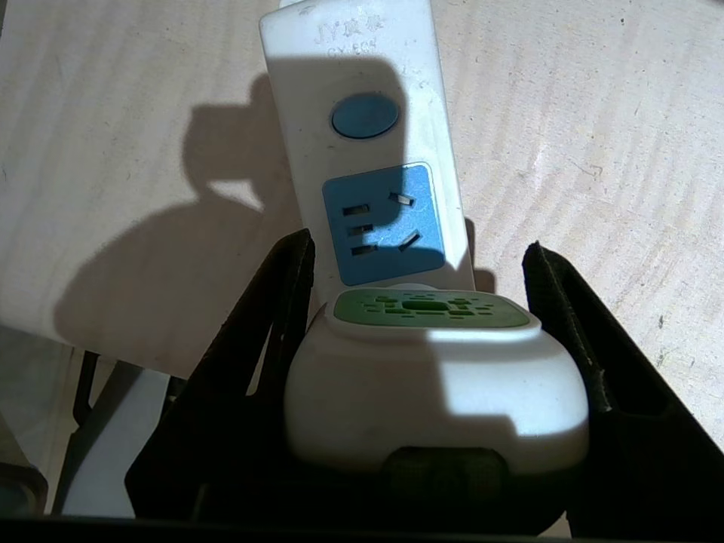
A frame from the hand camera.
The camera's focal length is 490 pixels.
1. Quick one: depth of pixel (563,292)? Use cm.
Roughly 10.3 cm.
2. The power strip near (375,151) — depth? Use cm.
Maybe 13.5 cm.
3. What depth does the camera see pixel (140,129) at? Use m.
Approximately 0.152 m.
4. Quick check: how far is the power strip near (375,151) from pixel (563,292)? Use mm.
It comes to 64 mm.
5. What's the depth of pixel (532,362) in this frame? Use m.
Pixel (532,362) sits about 0.073 m away.
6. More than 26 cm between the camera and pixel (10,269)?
No
